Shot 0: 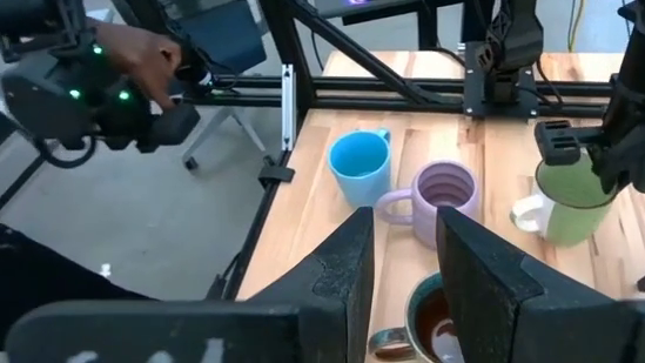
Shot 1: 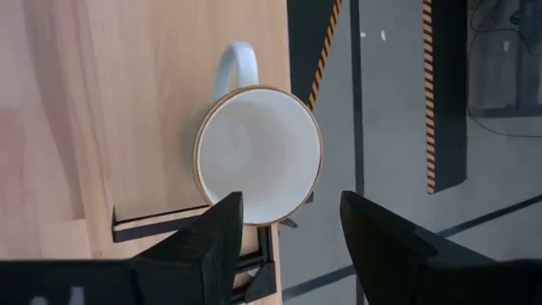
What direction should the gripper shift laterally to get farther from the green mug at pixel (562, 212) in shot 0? Left
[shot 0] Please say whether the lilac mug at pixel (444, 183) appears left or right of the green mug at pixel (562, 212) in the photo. Left
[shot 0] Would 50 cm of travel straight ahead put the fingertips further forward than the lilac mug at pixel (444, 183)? Yes
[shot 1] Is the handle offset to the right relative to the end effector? No
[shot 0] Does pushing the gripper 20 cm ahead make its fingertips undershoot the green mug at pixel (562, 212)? Yes
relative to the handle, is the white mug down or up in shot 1 Down
